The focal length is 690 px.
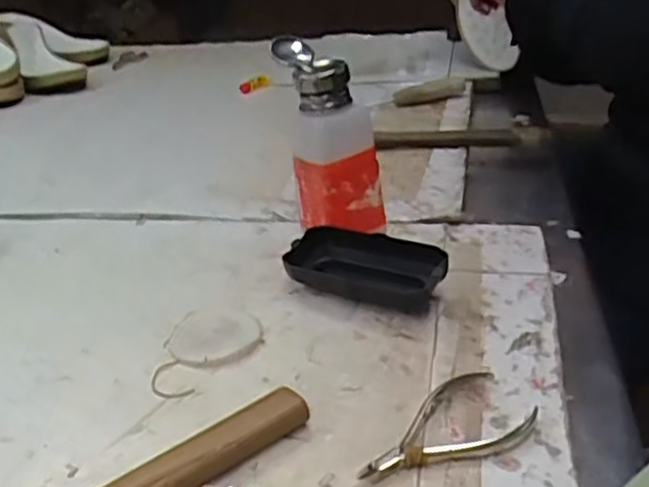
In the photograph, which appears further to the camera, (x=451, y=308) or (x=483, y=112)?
(x=483, y=112)

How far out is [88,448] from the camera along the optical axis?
37.1cm

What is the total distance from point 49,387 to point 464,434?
249 mm

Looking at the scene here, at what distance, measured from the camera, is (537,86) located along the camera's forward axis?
3.598ft

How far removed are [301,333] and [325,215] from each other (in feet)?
0.351

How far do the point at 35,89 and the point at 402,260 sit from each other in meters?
0.760

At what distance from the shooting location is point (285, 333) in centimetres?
44.5

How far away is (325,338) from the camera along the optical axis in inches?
17.31

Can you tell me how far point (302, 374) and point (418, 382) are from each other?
6.8cm

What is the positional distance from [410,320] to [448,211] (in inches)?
6.40

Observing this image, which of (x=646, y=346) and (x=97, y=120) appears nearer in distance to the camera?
(x=646, y=346)

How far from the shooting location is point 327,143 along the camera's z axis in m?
0.508

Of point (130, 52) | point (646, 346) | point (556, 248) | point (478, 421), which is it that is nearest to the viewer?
point (478, 421)

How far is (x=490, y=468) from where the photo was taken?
1.098 ft

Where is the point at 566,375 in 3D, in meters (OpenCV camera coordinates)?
(0.143, 0.078, 0.407)

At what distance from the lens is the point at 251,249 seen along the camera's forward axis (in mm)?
553

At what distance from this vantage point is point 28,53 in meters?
1.081

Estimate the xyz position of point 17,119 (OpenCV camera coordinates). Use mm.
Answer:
(-453, -184, 1020)

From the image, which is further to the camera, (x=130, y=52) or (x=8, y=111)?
(x=130, y=52)

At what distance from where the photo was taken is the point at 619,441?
0.363 m

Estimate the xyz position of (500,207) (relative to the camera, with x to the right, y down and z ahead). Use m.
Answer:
(0.163, -0.034, 0.639)

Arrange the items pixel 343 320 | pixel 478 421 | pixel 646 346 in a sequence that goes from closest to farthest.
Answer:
pixel 478 421 → pixel 343 320 → pixel 646 346

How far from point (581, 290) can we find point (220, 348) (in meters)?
0.266
